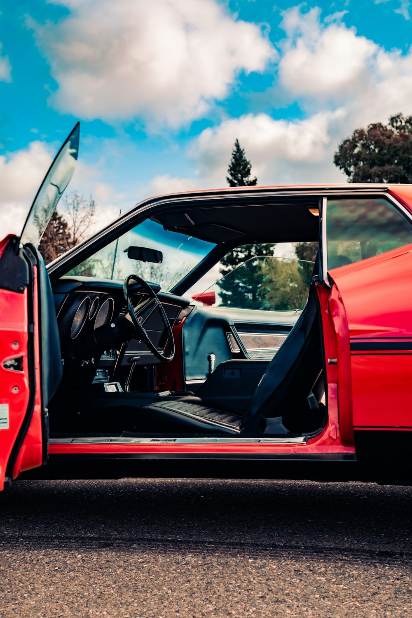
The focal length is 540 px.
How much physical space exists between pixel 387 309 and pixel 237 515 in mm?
1371

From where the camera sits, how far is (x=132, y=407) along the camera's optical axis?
114 inches

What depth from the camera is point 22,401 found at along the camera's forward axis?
7.20 feet

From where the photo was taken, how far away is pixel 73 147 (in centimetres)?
247

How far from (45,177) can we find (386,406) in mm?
1708

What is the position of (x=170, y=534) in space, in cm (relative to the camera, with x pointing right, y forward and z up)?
(-17, 255, -106)

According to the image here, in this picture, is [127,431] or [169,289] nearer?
[127,431]

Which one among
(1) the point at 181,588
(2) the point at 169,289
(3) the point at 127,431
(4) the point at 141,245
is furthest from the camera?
(2) the point at 169,289

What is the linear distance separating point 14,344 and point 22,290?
23 centimetres

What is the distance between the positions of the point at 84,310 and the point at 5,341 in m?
0.88

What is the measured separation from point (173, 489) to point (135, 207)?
1.75m

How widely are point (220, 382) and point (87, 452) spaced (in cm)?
129

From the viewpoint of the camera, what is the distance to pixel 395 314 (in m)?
2.14

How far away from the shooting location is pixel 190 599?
6.30 feet

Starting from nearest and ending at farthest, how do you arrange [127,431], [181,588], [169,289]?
[181,588], [127,431], [169,289]

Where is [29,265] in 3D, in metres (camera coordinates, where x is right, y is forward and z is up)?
(-0.74, 2.29, 0.18)

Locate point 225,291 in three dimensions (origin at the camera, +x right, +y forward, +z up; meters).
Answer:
(0.14, 3.83, 0.12)

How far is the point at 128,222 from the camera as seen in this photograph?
107 inches

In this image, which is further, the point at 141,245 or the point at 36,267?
the point at 141,245

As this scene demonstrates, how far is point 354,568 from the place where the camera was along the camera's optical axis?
7.09 feet

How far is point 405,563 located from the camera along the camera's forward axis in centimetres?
221

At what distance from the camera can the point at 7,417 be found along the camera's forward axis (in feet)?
7.16

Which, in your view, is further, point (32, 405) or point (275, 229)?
point (275, 229)
